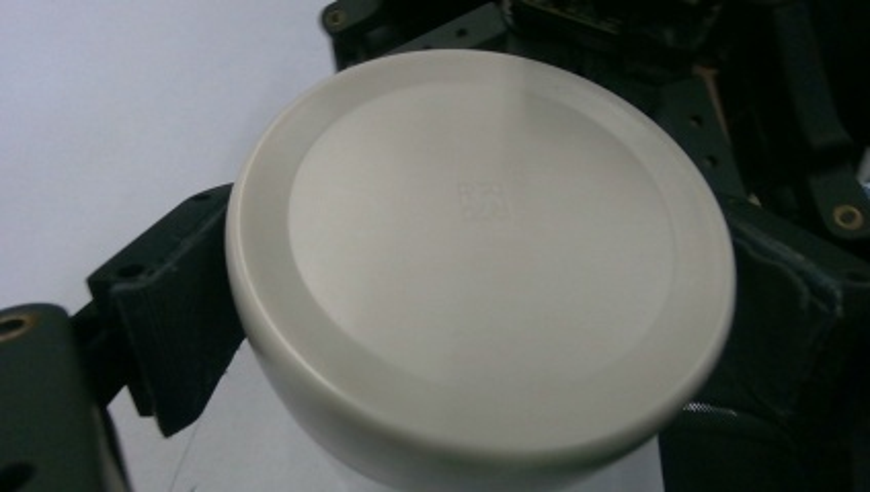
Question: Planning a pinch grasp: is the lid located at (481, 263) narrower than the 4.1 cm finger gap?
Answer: No

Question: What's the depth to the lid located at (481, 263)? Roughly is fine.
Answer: 3 in

